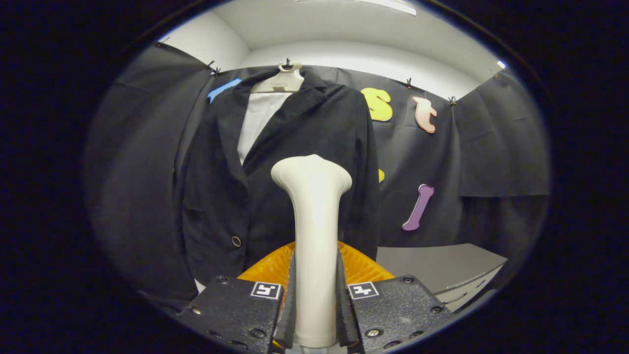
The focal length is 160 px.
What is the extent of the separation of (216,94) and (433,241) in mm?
1736

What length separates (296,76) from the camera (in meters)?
0.309

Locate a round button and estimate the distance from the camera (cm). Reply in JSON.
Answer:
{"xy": [236, 241], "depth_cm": 22.8}

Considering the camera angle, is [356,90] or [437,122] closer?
[356,90]

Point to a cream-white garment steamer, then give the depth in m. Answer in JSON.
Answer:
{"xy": [313, 231], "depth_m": 0.113}

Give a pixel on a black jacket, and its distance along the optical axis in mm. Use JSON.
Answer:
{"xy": [278, 141], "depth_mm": 264}

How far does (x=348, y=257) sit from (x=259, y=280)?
0.224 ft

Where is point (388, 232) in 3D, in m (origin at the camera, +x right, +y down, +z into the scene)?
(0.363, 0.316, 0.723)

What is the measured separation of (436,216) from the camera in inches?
28.78

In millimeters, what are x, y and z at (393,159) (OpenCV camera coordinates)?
(376, -116, 731)

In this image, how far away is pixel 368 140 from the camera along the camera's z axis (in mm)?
304

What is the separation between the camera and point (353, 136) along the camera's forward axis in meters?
0.284

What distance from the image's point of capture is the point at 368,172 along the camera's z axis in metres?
0.298

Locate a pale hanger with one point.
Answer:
(282, 81)

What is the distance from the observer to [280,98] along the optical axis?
28.5cm

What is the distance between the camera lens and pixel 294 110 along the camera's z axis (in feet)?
0.870

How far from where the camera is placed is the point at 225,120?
0.853 feet

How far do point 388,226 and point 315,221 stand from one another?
2.441 feet

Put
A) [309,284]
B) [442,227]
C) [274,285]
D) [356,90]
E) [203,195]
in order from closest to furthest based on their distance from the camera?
[274,285] < [309,284] < [203,195] < [356,90] < [442,227]

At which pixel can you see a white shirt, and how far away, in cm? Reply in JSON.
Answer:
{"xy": [257, 120], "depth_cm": 27.5}

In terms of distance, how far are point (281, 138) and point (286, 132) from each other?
0.016m

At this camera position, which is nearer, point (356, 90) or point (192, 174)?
point (192, 174)
